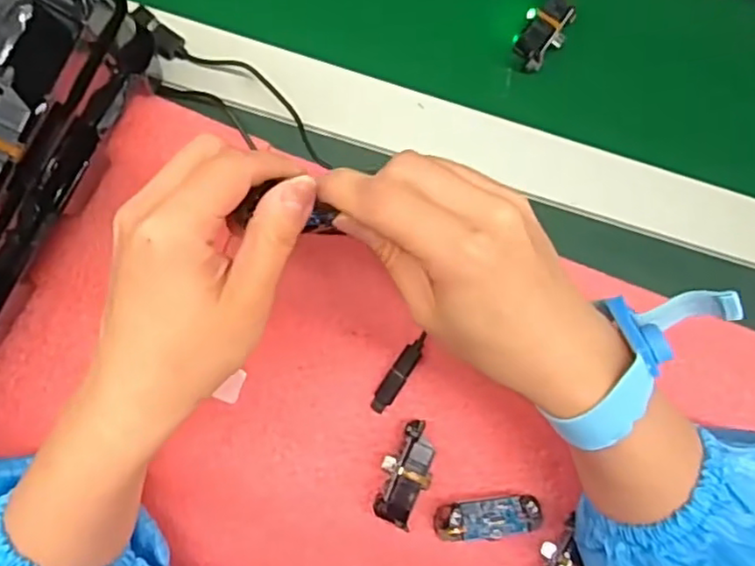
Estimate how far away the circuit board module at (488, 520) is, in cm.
35.6
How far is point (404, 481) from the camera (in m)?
0.34
